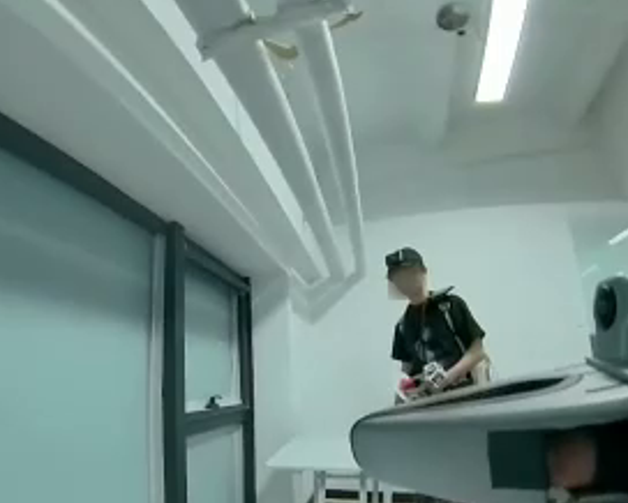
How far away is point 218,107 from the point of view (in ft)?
3.927

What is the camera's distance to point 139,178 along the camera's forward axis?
1.115 metres

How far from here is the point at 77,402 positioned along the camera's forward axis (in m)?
0.804

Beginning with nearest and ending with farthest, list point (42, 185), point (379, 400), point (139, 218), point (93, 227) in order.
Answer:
point (42, 185) < point (93, 227) < point (139, 218) < point (379, 400)

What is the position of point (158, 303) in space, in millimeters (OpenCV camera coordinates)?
(-623, 190, 1309)

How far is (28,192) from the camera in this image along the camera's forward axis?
2.622ft

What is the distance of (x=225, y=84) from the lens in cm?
116.4

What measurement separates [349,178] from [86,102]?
3.862 ft

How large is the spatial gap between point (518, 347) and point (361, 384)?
1.334 metres

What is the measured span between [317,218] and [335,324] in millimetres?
1291

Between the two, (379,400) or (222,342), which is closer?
(222,342)

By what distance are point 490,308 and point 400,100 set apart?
1804 mm

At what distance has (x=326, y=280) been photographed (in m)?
3.183

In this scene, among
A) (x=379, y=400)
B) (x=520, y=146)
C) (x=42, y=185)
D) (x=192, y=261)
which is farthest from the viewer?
(x=520, y=146)

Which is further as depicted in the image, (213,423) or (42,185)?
(213,423)

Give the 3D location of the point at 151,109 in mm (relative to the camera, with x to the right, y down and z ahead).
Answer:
(-445, -438, 963)

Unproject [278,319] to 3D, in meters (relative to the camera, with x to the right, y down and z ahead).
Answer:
(-0.212, 0.412, 2.124)

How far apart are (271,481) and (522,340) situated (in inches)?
90.17

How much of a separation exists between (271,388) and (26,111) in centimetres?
182.0

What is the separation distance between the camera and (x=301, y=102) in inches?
110.56

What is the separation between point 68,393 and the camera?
0.779 m

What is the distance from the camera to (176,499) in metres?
1.047

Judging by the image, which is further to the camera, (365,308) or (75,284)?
(365,308)
